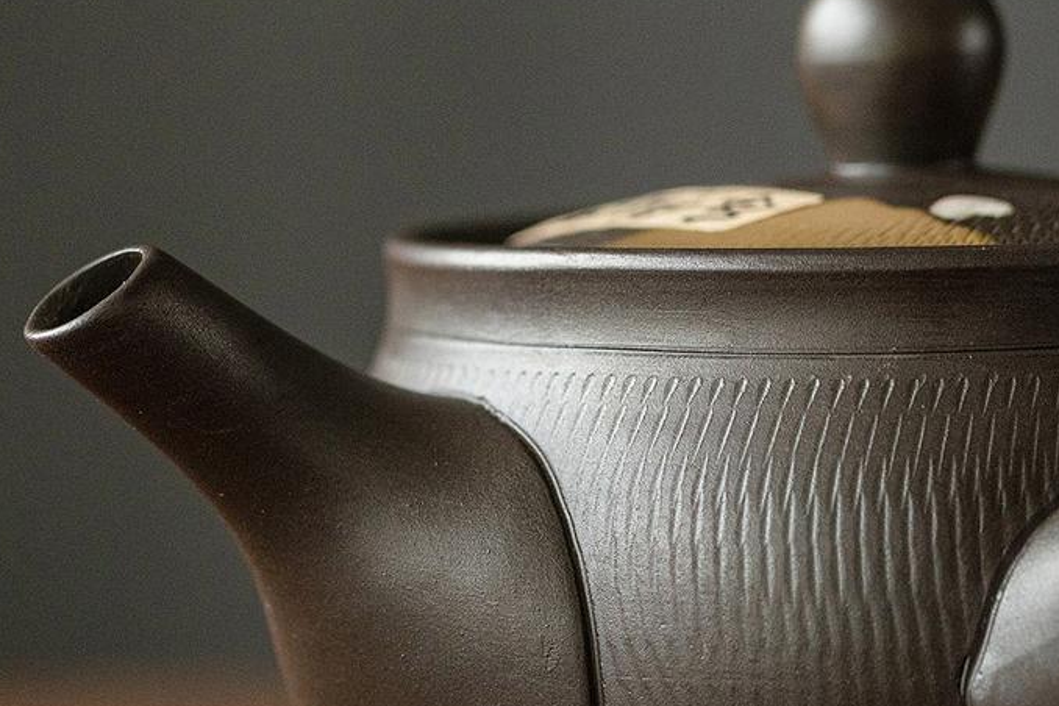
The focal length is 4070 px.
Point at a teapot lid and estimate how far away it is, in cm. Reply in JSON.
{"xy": [900, 149], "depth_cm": 36.9}
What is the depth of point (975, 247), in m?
0.34
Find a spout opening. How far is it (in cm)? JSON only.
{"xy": [83, 292], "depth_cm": 34.0}
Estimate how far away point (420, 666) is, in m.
0.34
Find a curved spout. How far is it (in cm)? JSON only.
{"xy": [375, 586], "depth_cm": 34.4}
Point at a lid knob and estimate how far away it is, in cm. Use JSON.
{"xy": [900, 63], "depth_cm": 36.6}
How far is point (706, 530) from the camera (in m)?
0.33
